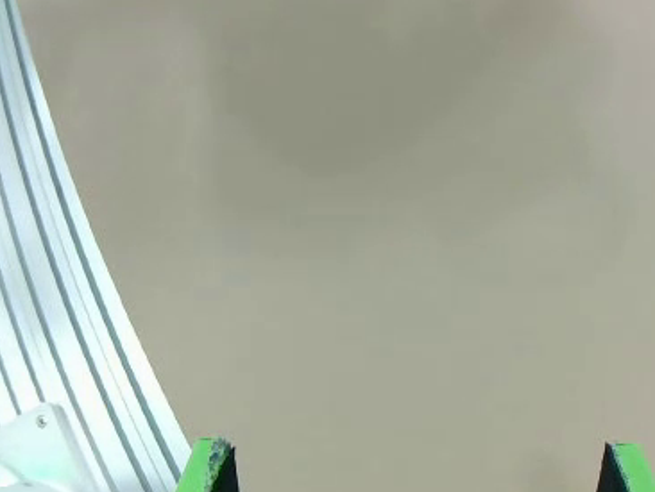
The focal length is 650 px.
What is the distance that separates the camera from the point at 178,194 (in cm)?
39.0

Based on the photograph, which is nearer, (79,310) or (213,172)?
(213,172)

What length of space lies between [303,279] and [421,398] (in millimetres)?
93

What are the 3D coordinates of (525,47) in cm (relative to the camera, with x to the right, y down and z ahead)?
(12.0, -12.5, 37.8)

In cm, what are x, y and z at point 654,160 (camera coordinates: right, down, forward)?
(19.2, -5.3, 35.0)

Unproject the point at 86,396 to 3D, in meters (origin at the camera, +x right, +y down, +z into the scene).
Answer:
(-0.209, 0.126, 0.523)

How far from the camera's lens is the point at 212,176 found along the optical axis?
0.389m

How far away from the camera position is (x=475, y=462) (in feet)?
1.079

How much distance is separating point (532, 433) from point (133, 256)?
25.4 cm

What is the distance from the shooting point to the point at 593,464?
0.318 meters

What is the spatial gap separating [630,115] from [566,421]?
0.187m

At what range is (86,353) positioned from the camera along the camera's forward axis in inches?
20.93

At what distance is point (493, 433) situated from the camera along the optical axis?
0.331 metres

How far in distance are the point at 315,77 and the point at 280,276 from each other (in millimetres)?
125

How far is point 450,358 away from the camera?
344 millimetres

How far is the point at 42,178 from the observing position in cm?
57.9

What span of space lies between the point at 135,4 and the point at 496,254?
0.302 meters

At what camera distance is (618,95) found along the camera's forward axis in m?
0.362

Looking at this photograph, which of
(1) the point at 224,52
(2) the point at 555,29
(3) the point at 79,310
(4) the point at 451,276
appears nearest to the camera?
(4) the point at 451,276

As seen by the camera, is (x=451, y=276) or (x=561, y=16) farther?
(x=561, y=16)

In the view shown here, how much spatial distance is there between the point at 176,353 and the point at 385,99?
0.636 ft

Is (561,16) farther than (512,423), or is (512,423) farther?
(561,16)

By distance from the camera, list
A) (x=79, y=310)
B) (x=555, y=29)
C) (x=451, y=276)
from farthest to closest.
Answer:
(x=79, y=310) → (x=555, y=29) → (x=451, y=276)
